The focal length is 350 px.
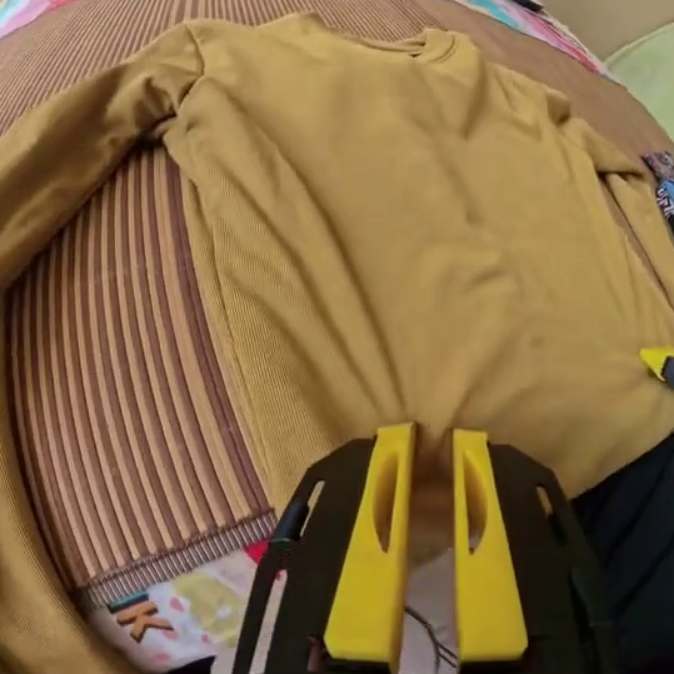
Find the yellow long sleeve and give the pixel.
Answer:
(428, 203)

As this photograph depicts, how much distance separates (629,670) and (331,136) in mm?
679

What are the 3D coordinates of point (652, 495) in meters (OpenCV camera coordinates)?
(0.422, 0.193, 0.311)

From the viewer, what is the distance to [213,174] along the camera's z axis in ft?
0.844

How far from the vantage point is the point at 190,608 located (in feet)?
0.547

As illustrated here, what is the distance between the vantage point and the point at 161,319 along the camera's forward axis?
0.220 meters

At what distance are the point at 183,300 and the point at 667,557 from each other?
0.606 meters

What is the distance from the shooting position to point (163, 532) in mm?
169

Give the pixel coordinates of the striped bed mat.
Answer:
(116, 378)

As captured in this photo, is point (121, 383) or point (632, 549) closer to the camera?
point (121, 383)

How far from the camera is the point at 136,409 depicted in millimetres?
196

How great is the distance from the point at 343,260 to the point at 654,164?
0.973 m

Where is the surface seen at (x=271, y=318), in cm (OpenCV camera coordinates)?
(-4.0, -1.2, 22.3)

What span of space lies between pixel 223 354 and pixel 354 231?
125 mm

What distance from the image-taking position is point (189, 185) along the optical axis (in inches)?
10.18

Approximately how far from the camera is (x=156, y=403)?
19.9cm

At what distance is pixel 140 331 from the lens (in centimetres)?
21.5

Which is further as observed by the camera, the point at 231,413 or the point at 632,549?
the point at 632,549
